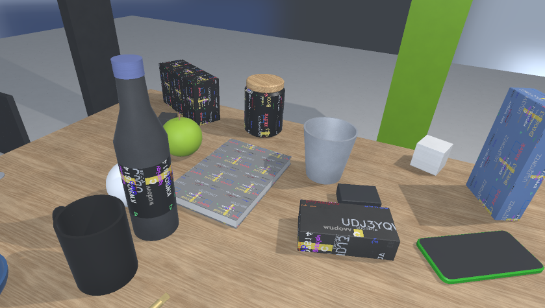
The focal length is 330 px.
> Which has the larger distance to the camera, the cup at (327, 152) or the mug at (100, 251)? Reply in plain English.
Looks like the cup.
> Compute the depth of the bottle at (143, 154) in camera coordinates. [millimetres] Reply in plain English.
It's about 362 millimetres away.
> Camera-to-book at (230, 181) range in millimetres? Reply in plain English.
The camera is 521 millimetres from the book at (230, 181).
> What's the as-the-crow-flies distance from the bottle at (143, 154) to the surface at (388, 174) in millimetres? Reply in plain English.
Approximately 423 millimetres.
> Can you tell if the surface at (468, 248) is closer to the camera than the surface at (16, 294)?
no
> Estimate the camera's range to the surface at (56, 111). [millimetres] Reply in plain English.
Somewhere near 2472 millimetres.
